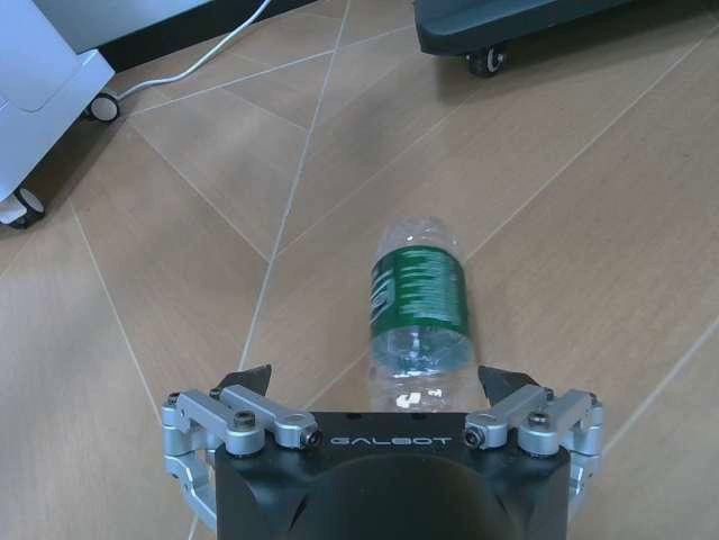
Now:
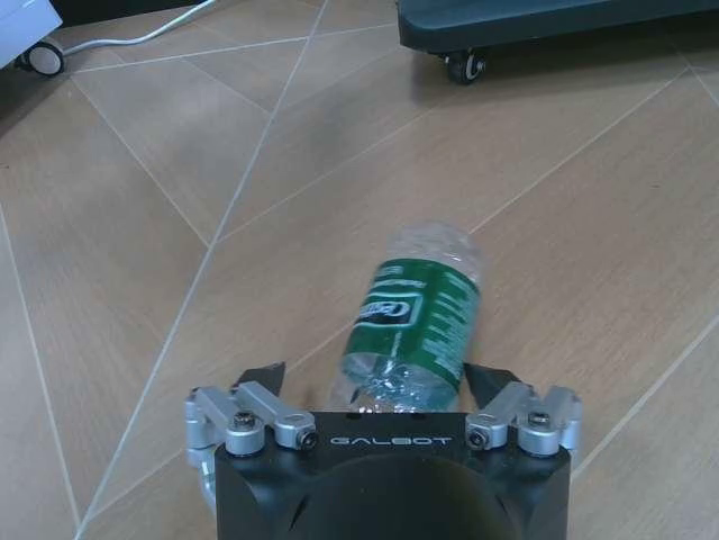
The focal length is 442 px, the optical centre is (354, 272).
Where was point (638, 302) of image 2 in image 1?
[673, 271]
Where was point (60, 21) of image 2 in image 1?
[112, 72]
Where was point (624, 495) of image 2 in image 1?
[667, 450]
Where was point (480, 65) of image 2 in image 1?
[500, 57]
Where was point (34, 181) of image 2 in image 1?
[111, 219]
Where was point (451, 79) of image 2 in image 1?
[474, 74]
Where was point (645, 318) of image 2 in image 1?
[680, 286]
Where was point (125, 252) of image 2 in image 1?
[197, 274]
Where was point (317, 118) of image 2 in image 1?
[351, 129]
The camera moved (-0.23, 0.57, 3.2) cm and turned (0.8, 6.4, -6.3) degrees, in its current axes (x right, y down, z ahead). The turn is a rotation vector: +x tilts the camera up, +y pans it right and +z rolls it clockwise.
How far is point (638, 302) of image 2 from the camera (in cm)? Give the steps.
In image 1: (673, 271)
Lens distortion: small
Without the rotation = (673, 271) rotated by (-0.8, -6.4, 6.3) degrees = (602, 307)
Parallax in x = 602 − 638 = -36 px
Pixels from centre = 602 − 354 = 248 px
Depth = (focal length × move right − pixels from centre × move ahead) ÷ parallax = (442 × (-0.23) − 248 × 3.2) ÷ (-36) = (-101.66 − 793.6) ÷ (-36) = -895.26 ÷ (-36) = 24.9 cm
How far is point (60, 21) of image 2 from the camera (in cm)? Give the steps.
In image 1: (112, 72)
Lens distortion: small
Without the rotation = (112, 72) rotated by (-0.8, -6.4, 6.3) degrees = (71, 36)
Parallax in y = 36 − 21 = 15 px
Pixels from centre = 36 − 272 = -236 px
Depth = (focal length × move down − pixels from centre × move ahead) ÷ parallax = (442 × 0.57 − (-236) × 3.2) ÷ 15 = (251.94 − (-755.2)) ÷ 15 = 1007.14 ÷ 15 = 67.1 cm
